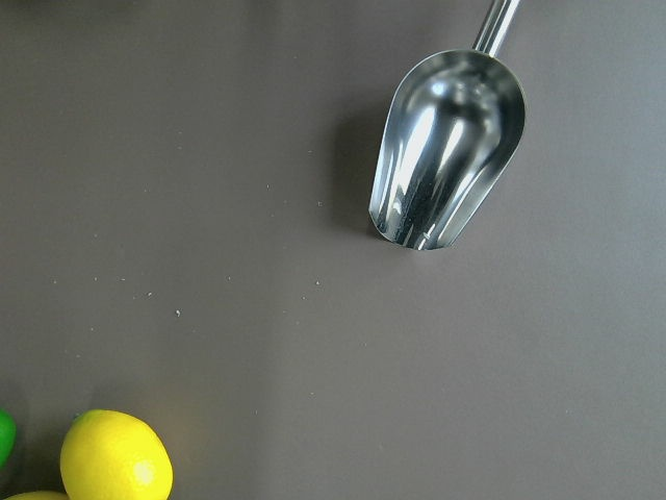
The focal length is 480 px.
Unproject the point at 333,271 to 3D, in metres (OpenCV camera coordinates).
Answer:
(-0.001, 0.018, 0.388)

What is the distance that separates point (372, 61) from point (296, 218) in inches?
5.61

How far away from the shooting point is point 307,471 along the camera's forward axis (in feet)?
1.25

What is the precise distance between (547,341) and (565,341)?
14 millimetres

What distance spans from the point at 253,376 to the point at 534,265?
243 mm

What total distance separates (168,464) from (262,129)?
0.866ft

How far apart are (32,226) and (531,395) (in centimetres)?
42.3

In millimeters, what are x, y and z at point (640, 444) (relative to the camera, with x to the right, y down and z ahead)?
(245, 156, 383)

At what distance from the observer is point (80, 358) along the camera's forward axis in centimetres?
38.5

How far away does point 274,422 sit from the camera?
0.38m

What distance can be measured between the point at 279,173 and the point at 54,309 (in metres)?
0.21

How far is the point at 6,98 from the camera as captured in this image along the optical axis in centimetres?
39.3

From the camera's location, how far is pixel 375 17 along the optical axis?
396 mm

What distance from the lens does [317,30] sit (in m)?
0.40

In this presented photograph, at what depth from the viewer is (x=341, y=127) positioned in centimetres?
39.2

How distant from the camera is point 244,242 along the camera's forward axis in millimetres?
388

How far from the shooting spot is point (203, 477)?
38.2cm

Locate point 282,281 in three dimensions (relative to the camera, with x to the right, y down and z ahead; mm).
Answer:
(-42, 27, 387)
